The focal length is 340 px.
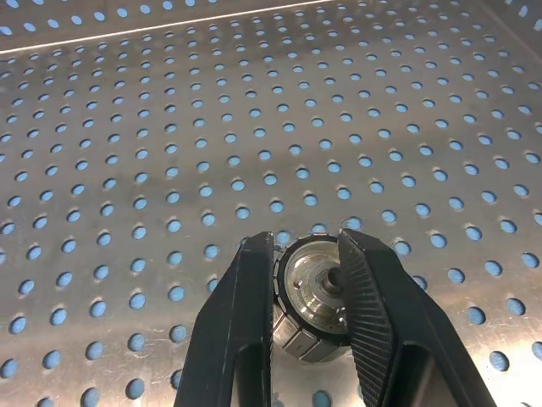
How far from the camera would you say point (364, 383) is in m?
0.074

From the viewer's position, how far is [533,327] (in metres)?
0.142

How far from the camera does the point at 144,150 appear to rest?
0.711 ft

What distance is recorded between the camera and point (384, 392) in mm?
66

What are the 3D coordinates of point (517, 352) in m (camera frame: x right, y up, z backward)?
(0.105, -0.063, -0.138)

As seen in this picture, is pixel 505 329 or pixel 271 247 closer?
pixel 271 247

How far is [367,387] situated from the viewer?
0.073 meters

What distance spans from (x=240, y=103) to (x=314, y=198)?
0.294 ft

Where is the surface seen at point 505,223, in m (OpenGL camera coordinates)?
(0.126, -0.012, -0.174)

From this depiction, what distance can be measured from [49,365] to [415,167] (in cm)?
20.9

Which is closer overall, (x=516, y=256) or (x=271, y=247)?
(x=271, y=247)

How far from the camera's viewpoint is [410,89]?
228 mm

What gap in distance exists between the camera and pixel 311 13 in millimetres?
283

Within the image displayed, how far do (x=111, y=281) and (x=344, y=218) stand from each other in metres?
0.123

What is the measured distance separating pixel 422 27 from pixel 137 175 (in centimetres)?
24.3

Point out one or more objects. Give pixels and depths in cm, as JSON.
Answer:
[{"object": "metal rollers", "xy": [311, 292], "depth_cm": 9.7}]

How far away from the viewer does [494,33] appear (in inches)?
10.11

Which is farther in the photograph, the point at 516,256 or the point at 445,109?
the point at 445,109
